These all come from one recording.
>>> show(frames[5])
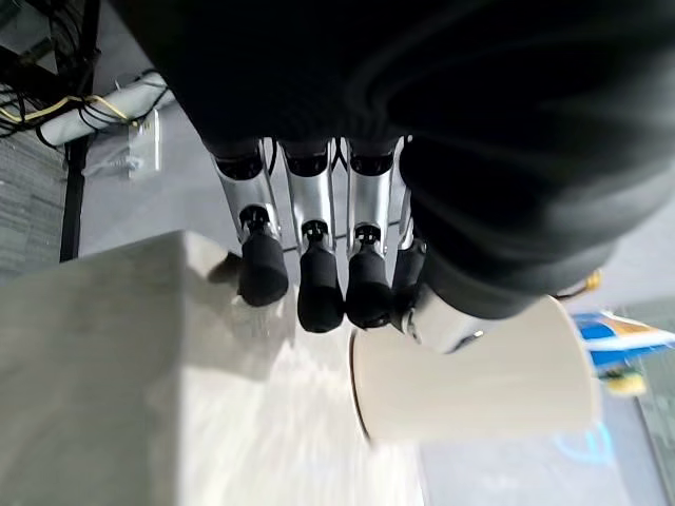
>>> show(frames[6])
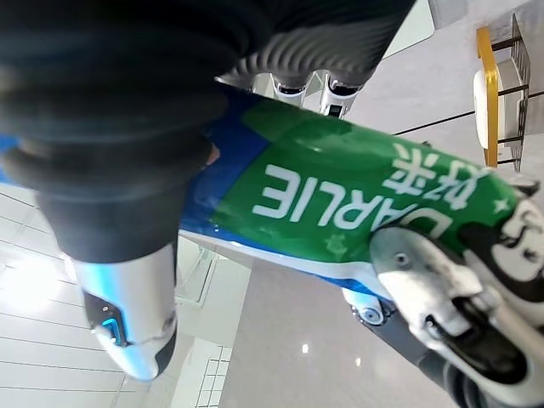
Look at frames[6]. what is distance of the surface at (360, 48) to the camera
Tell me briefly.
The camera is separated from the surface at (360, 48) by 104mm.

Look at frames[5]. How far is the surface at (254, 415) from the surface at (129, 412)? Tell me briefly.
The distance of the surface at (254, 415) from the surface at (129, 412) is about 35mm.

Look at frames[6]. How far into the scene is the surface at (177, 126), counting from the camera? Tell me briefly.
Relative to the camera, the surface at (177, 126) sits at a depth of 62mm.

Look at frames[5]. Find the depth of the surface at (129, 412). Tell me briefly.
From the lens, the surface at (129, 412) is about 78mm away.

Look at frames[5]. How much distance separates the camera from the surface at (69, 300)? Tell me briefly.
The z-distance from the camera to the surface at (69, 300) is 94mm.

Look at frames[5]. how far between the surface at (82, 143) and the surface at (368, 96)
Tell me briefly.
The Euclidean distance from the surface at (82, 143) to the surface at (368, 96) measures 961mm.

